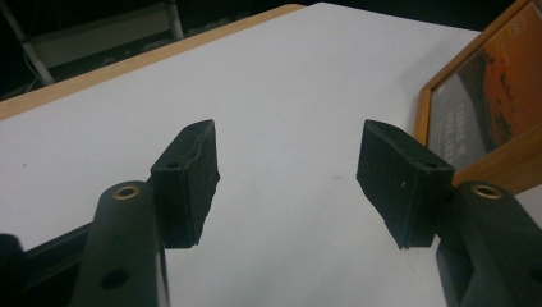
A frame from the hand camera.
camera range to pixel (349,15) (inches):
20.2
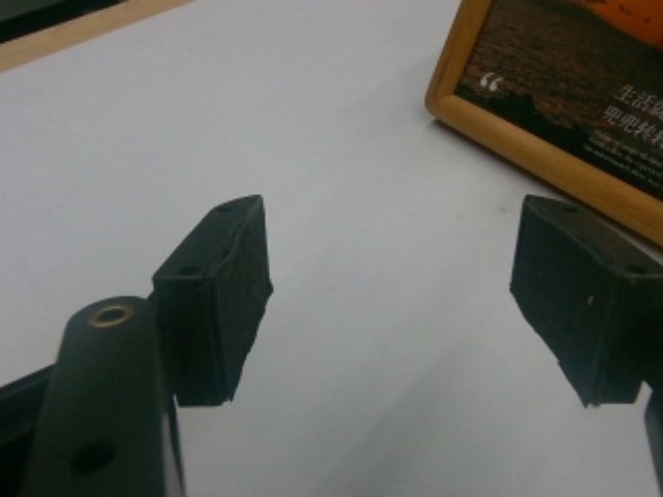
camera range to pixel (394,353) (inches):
6.2
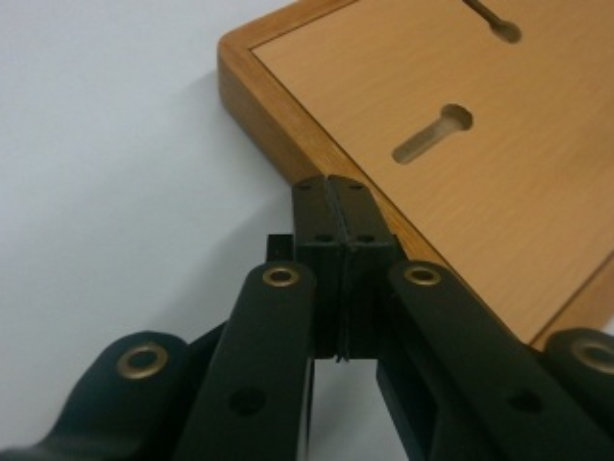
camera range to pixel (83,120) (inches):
4.9
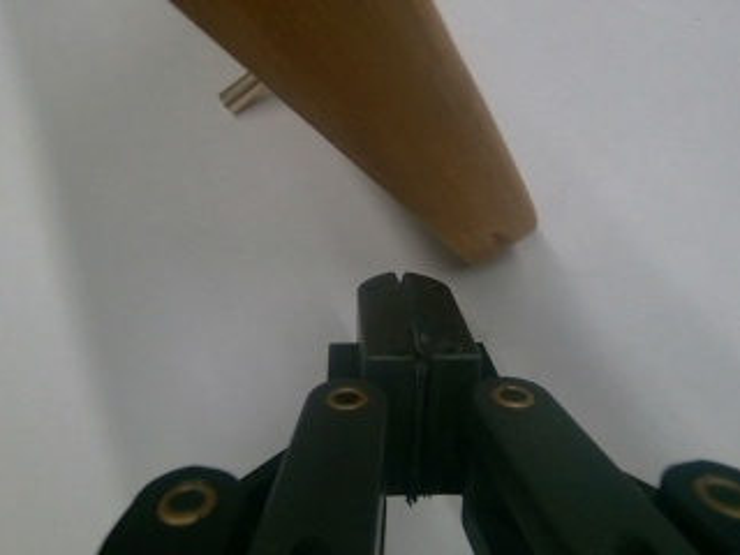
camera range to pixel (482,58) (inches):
6.8
